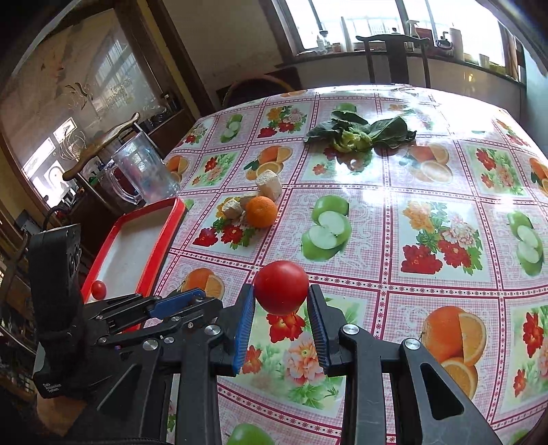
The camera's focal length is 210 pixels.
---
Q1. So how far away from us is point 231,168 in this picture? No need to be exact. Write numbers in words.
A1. Thirty-six centimetres.

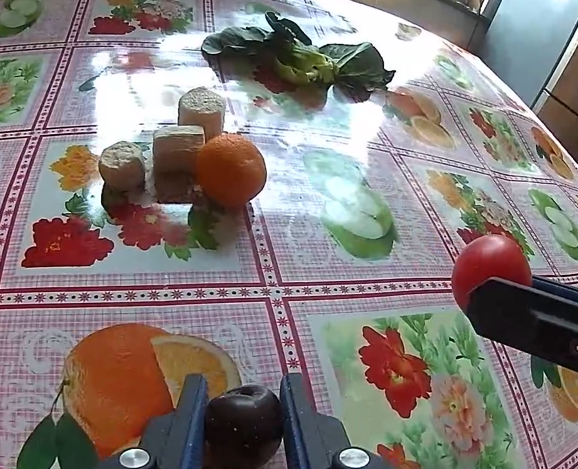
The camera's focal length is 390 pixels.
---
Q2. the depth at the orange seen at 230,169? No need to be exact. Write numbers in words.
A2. Seventeen centimetres.

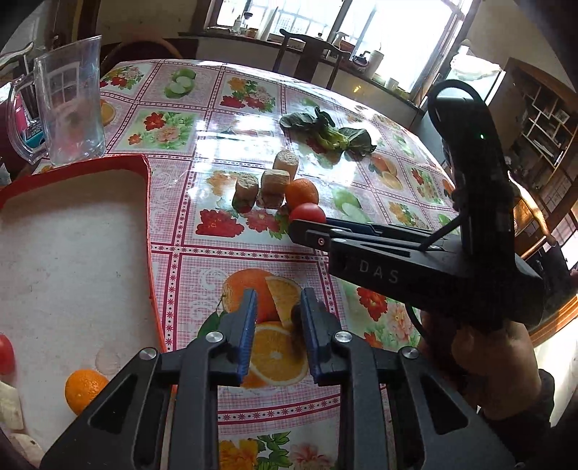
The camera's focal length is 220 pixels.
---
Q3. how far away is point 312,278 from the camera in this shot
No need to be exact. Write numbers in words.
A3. Eighteen centimetres.

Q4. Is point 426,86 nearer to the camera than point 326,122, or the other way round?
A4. Point 326,122.

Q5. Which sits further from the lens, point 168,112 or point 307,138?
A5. Point 307,138.

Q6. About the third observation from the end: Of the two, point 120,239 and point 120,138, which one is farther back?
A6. Point 120,138.

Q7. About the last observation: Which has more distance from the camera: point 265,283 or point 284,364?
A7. Point 265,283.

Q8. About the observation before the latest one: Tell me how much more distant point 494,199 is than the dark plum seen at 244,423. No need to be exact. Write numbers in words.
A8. Twenty centimetres.

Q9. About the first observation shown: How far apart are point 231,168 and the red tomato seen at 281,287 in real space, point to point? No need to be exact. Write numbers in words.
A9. Thirty-one centimetres.

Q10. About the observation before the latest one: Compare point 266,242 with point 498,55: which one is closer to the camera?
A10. Point 266,242.

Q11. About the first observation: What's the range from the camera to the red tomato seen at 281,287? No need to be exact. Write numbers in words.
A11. Eleven centimetres.

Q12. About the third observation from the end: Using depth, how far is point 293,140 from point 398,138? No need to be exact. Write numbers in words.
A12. Eighteen centimetres.

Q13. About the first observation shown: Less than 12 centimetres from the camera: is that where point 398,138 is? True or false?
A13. False.

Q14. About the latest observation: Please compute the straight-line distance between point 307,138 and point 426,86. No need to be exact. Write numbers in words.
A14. One hundred eighty centimetres.

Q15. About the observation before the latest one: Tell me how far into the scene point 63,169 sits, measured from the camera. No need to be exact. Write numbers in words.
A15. Eighteen centimetres.

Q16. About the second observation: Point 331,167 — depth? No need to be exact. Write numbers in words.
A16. Twenty-four centimetres.

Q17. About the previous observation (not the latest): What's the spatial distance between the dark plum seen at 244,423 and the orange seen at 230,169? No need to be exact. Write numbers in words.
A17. Eleven centimetres.

